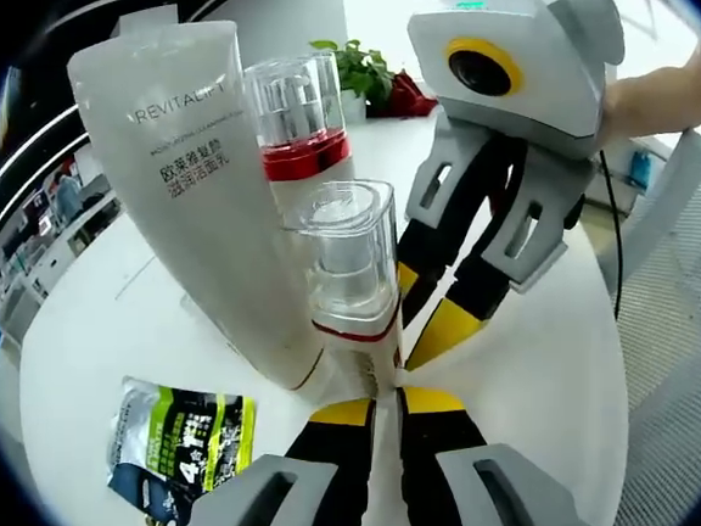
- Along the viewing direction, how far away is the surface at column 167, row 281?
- That's 0.27 m.
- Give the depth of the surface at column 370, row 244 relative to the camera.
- About 0.07 m.
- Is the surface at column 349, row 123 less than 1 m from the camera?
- yes
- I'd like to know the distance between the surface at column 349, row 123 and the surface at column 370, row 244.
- Around 0.90 m.
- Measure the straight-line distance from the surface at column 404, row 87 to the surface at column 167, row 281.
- It comes to 0.94 m.
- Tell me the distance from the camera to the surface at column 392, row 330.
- It's about 0.09 m away.
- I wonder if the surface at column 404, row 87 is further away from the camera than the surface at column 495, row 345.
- yes
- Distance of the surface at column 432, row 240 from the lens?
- 0.12 m, roughly.
